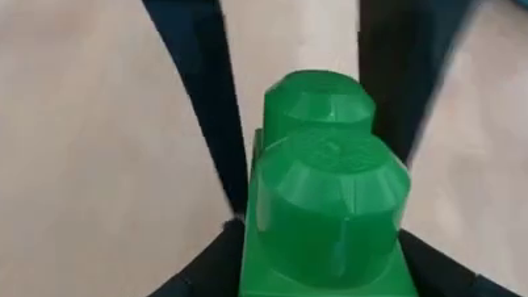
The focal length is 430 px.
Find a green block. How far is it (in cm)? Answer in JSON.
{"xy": [327, 293], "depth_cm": 7.4}
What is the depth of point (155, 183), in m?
0.22
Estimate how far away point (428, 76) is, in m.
0.11
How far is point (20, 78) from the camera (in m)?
0.23
